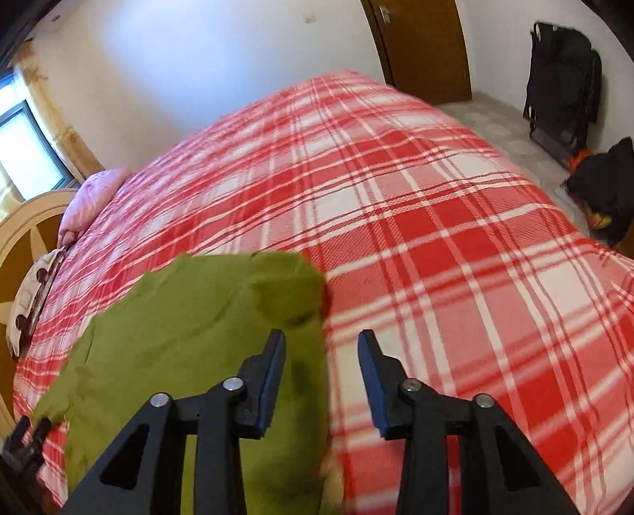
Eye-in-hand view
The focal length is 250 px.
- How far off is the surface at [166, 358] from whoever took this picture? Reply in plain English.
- The camera is separated from the surface at [166, 358] by 19.1 centimeters.
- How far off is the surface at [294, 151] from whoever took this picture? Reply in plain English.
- The camera is separated from the surface at [294, 151] by 38.3 centimeters.
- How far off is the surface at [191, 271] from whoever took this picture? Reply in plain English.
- The camera is separated from the surface at [191, 271] by 24.8 centimeters.
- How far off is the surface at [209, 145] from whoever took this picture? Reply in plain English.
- The camera is separated from the surface at [209, 145] by 68.4 centimeters.
